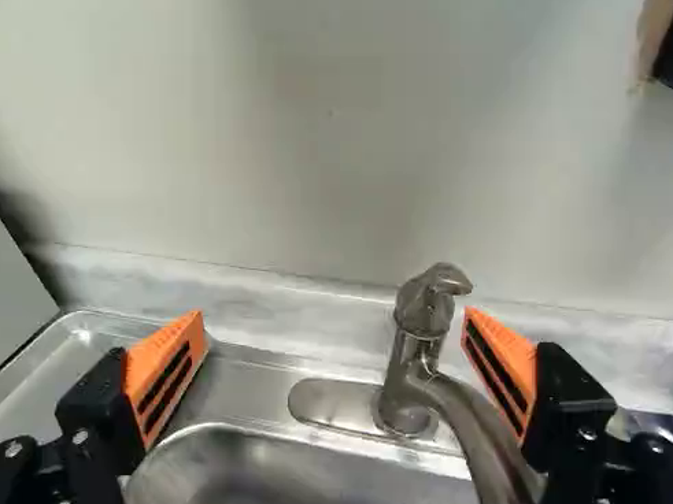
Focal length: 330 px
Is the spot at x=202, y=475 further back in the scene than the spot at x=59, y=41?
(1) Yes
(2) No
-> 1
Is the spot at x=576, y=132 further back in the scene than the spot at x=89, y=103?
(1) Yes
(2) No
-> 2
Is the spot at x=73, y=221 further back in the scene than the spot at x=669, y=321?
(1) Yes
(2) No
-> 1
